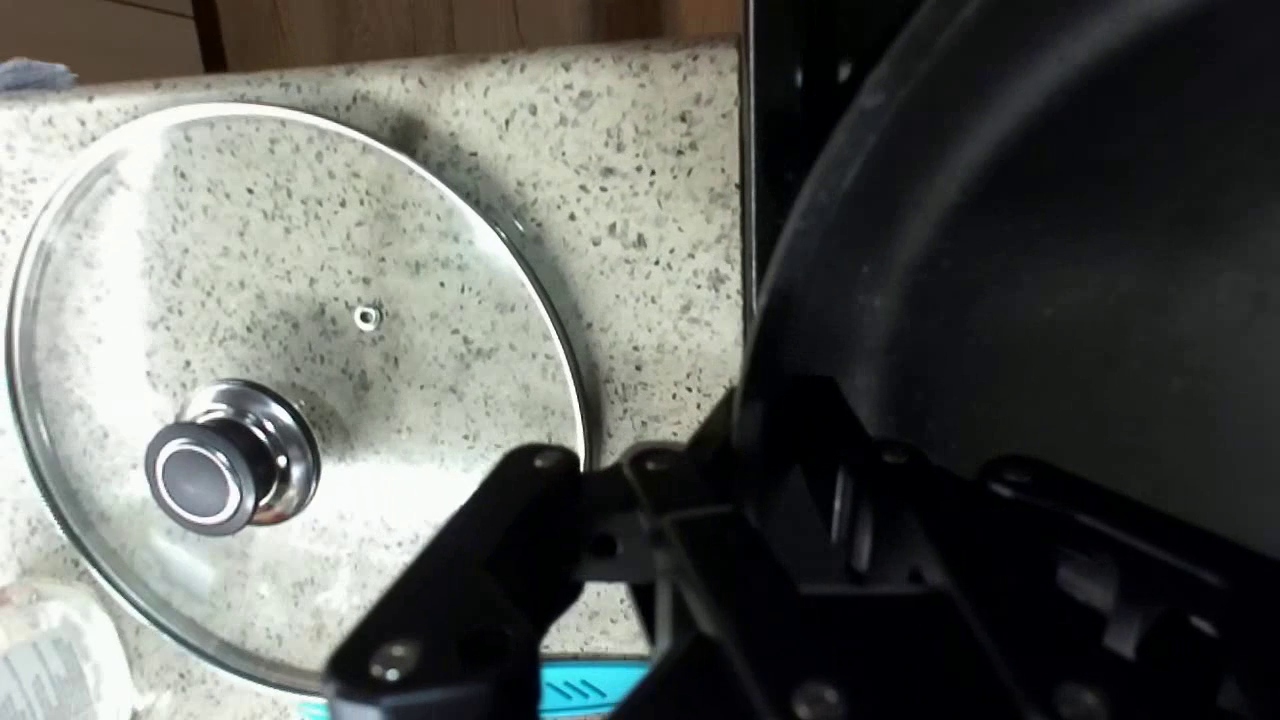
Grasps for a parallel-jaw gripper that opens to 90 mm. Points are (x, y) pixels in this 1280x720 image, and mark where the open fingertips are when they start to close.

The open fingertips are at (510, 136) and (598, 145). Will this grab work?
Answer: No

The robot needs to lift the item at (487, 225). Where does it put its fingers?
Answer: [[446, 224], [486, 170]]

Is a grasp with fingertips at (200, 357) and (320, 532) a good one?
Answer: Yes

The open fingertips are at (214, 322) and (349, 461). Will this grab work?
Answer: No

